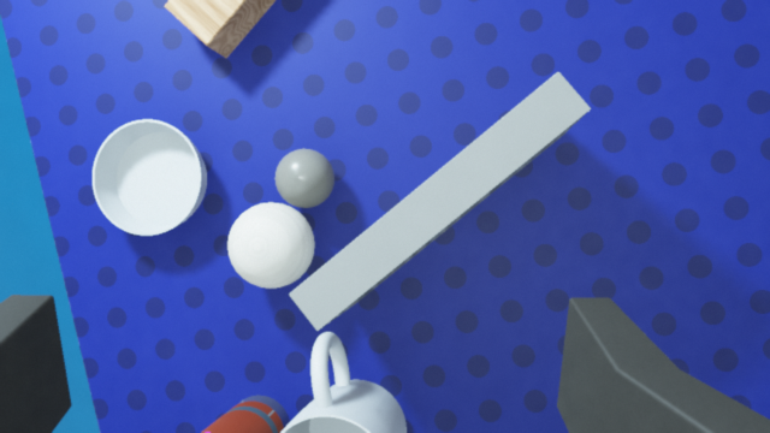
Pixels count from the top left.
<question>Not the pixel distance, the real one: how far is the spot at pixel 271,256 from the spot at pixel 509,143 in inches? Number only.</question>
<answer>6</answer>
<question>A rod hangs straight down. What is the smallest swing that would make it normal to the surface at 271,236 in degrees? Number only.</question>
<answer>22</answer>
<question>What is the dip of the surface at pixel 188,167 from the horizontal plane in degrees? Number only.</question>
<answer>0</answer>
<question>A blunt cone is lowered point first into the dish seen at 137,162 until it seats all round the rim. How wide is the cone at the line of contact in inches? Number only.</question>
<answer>3</answer>
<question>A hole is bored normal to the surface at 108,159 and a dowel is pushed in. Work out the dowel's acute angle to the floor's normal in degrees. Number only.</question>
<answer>76</answer>
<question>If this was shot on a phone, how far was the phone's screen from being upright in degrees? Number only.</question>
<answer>82</answer>
